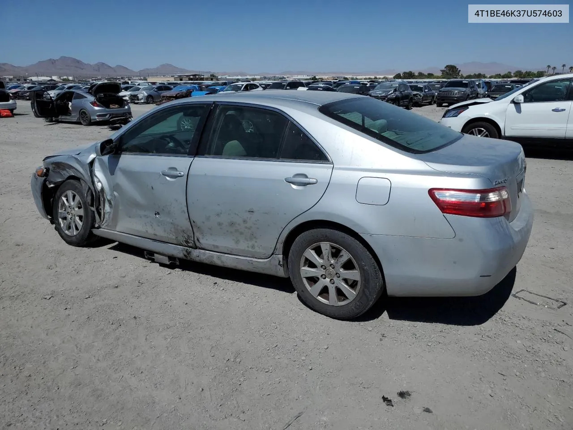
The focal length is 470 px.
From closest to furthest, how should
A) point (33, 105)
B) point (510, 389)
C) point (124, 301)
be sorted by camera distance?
point (510, 389)
point (124, 301)
point (33, 105)

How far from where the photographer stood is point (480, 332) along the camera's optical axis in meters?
3.37

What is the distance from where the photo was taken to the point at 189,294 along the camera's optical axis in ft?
13.5

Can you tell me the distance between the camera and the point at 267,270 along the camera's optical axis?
3803mm

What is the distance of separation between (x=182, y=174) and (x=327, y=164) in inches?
52.2

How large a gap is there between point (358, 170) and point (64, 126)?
1834cm

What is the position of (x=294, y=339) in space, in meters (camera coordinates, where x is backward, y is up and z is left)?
(-3.37, -0.90, -0.06)

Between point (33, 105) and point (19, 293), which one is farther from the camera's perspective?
point (33, 105)

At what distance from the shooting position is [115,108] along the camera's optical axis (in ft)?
62.3

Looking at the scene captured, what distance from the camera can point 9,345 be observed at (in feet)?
11.1

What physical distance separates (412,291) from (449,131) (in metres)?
1.70

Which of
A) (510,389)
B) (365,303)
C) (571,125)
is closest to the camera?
(510,389)

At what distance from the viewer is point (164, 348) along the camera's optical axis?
331 cm

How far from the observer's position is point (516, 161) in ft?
11.6

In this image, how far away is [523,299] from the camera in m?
3.80

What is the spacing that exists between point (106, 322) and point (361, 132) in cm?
244

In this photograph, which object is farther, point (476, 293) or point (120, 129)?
point (120, 129)

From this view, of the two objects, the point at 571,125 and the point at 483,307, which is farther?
the point at 571,125

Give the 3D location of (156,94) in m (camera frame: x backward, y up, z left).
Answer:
(-38.56, 9.93, 10.70)

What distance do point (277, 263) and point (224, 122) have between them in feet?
4.18

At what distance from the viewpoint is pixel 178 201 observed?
404 centimetres

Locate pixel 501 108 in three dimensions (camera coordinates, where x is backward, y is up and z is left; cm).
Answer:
(-977, 222, -448)

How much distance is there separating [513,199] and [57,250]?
456 centimetres
